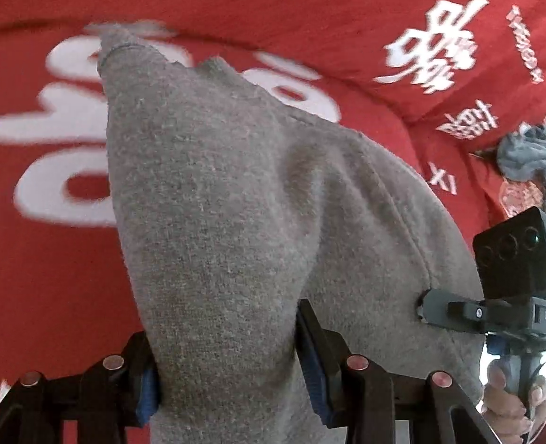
Operator: Tell me which of the spot at <131, 155> and the spot at <360, 141> is more distant from the lens.
Robot: the spot at <360, 141>
Operator: What is the depth value of the spot at <104, 294>? A rough figure will do.
Robot: 7 inches
Operator: Guess how far the spot at <71, 265> is from the lens. A rough figure will do.
Robot: 6 inches
Operator: The spot at <50, 313> from the spot at <459, 164>, distance? A rough figure will do.
Robot: 34 inches
Operator: How far away from the viewer does the spot at <50, 313> sit? A rough figure will do.
Robot: 6 inches
